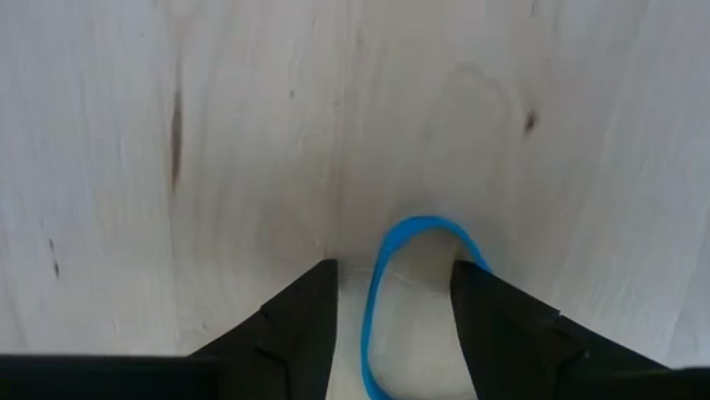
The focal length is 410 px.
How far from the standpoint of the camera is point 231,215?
0.105m

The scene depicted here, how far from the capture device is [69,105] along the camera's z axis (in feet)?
0.327

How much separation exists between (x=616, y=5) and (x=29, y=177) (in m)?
0.148

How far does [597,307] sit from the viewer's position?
10.8 cm

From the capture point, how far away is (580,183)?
0.099 meters

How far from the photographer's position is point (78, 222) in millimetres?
108

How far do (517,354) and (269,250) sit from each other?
65 mm

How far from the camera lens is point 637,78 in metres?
0.092

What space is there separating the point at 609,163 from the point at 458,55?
4.5 cm

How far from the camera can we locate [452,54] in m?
0.093

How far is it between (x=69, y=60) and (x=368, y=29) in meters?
0.072

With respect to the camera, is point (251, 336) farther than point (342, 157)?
No

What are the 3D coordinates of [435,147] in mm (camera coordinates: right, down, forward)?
(19, -13, 98)

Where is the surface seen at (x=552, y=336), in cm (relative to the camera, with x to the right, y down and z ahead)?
(3.3, 2.2, 6.6)

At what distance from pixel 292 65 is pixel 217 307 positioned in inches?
2.70

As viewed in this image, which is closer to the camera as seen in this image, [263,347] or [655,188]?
[263,347]

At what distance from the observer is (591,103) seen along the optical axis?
0.309 ft

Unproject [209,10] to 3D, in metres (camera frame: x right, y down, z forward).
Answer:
(-0.033, -0.043, 0.092)

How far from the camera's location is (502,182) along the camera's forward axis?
0.328 ft

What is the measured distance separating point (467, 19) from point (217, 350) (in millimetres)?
83

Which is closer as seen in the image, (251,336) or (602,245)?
(251,336)
